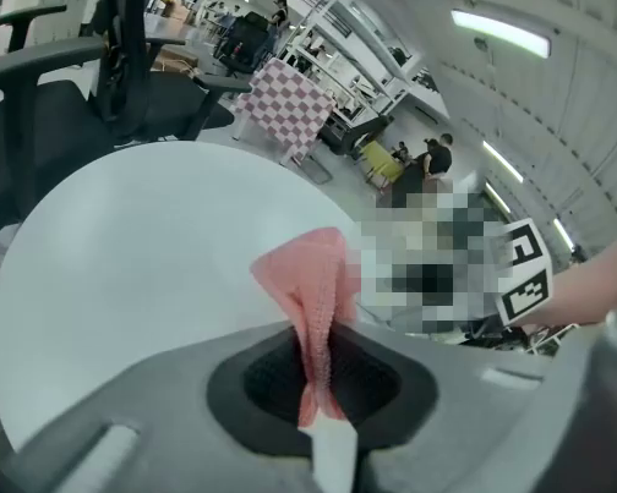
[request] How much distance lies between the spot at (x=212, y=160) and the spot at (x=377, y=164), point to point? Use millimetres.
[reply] 3582 millimetres
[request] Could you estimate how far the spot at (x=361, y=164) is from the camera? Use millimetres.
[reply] 3690 millimetres
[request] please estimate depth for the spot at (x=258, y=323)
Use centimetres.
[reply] 16.5 centimetres
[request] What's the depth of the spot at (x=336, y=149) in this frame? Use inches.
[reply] 68.1 inches
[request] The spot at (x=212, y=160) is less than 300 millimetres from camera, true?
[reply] yes
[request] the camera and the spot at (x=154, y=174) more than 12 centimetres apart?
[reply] yes
